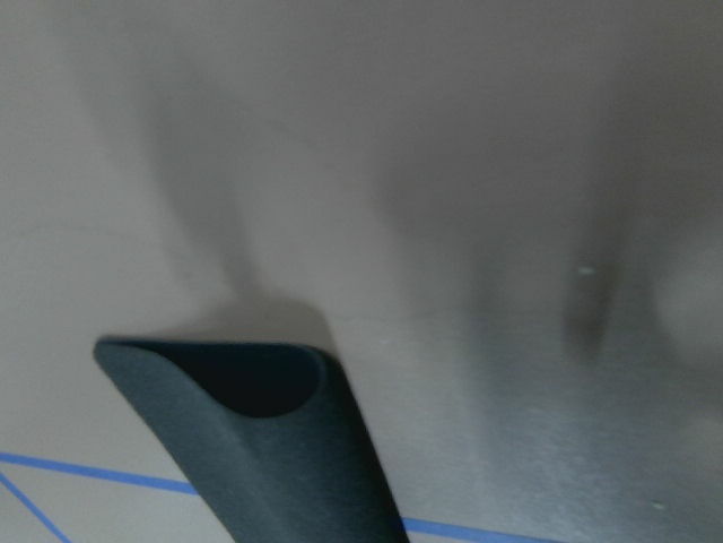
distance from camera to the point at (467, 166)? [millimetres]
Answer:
About 108 mm.
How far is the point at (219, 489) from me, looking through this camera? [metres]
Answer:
The camera is 0.22 m from the point at (219, 489).
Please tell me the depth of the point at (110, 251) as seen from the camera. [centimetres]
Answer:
It's about 15 cm away.
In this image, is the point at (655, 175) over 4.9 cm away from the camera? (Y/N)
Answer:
Y
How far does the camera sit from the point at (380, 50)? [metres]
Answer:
Depth: 0.10 m.
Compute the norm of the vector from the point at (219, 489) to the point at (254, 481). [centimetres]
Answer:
~4 cm
